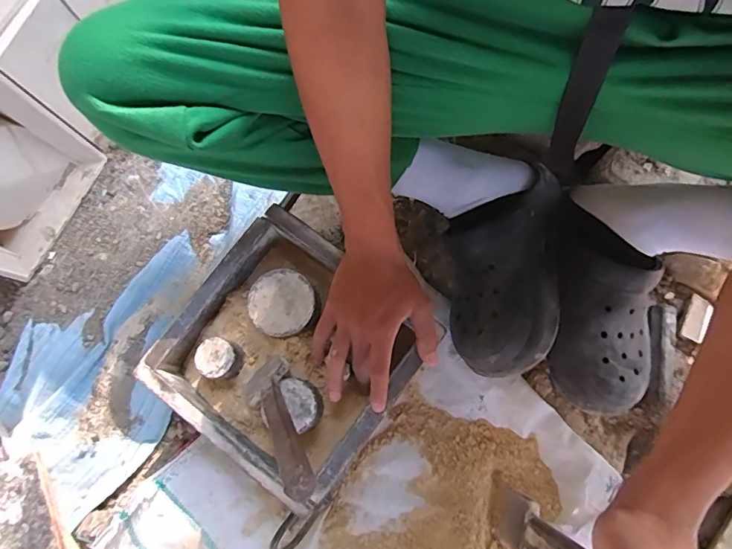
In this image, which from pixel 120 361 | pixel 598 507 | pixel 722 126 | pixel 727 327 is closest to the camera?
pixel 727 327

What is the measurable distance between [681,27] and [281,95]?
11.96 inches

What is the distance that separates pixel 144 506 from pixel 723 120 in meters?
0.697

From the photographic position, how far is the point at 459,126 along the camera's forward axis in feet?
1.567

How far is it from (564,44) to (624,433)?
1.441ft

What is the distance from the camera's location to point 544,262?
538 millimetres

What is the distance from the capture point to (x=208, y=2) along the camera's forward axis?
40.1cm

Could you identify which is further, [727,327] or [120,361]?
[120,361]

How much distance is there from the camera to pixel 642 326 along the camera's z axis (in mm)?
539

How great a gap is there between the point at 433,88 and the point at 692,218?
287 millimetres

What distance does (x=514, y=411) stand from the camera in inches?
22.50

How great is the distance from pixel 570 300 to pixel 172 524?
0.540 metres

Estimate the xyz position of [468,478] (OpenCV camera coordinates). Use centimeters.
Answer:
(12.1, 24.2, 57.3)

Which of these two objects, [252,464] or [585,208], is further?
[585,208]

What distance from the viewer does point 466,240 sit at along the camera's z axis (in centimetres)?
54.5

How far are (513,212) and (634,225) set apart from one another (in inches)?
4.99

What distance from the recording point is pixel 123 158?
682 millimetres

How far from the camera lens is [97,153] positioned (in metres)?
0.663

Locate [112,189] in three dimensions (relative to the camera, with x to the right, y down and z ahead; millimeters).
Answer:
(-354, -119, 675)

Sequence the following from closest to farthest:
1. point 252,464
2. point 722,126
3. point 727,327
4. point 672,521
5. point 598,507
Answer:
point 672,521 → point 727,327 → point 722,126 → point 252,464 → point 598,507

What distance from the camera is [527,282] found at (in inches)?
20.46

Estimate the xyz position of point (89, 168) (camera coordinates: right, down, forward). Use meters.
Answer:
(-0.378, -0.145, 0.662)
